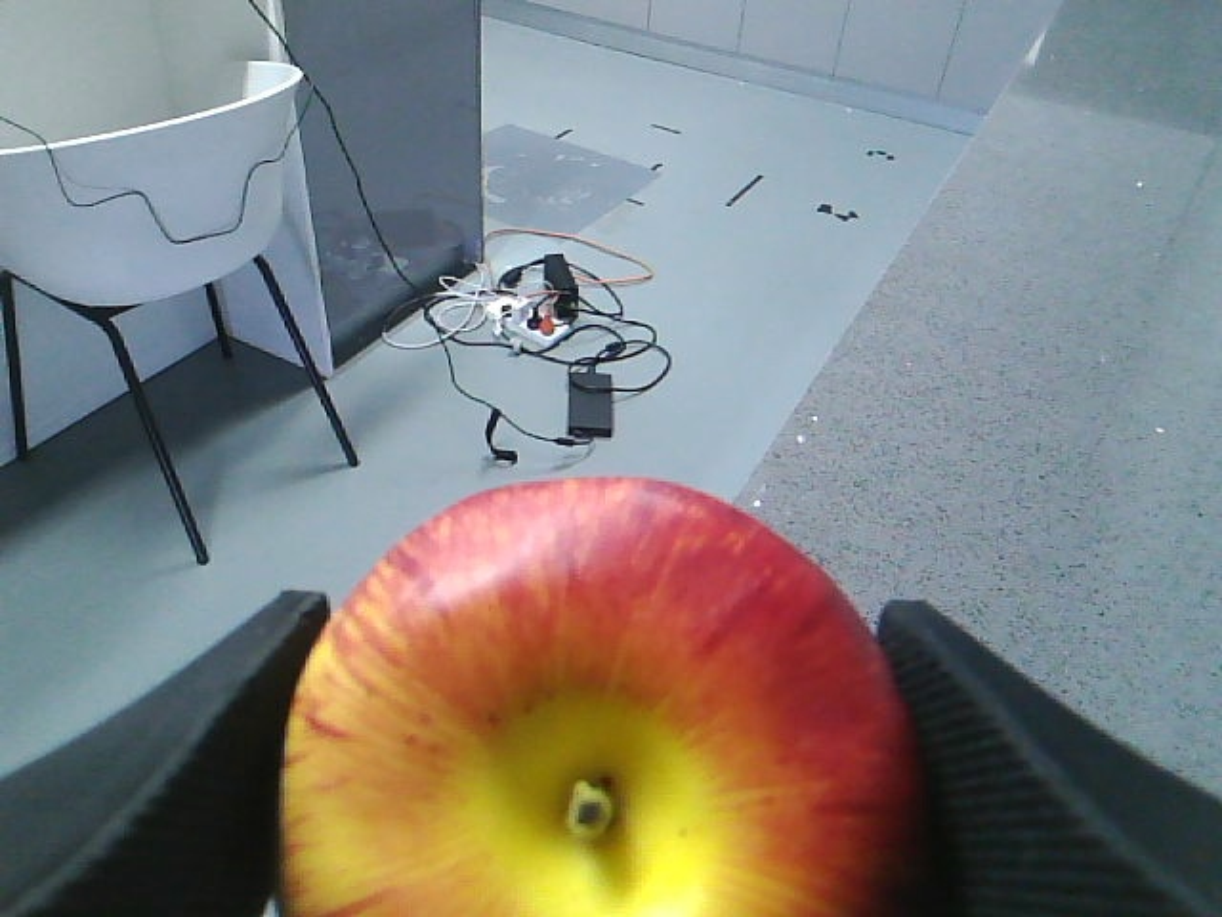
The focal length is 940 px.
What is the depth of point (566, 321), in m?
2.355
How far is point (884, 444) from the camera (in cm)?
75.3
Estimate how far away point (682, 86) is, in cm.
375.1
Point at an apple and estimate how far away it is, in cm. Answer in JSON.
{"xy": [596, 698], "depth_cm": 9.5}
